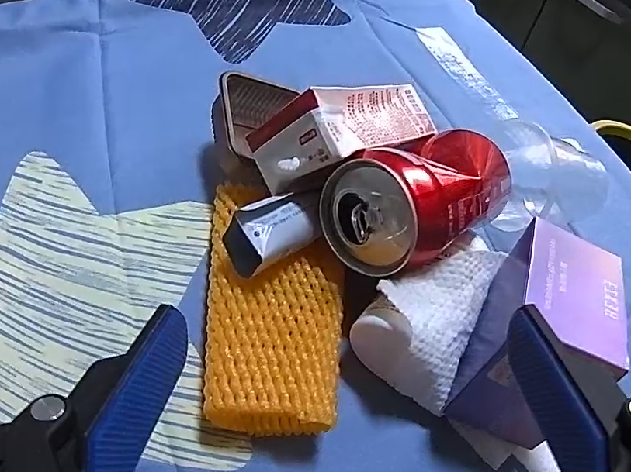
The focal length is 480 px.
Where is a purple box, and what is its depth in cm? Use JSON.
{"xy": [554, 270], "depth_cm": 19.2}
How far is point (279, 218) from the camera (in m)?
0.218
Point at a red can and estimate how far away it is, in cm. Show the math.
Position in the image: (395, 208)
Opposite edges: (398, 149), (435, 257)
Span in pixels = √((435 - 398)² + (257 - 149)²) = 114 px
Physical span ≈ 5.1 cm
Distance = focal length × physical span / span in pixels = 480 × 5.1 / 114 = 21.5 cm
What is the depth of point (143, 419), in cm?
8.5
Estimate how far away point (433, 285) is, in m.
0.216
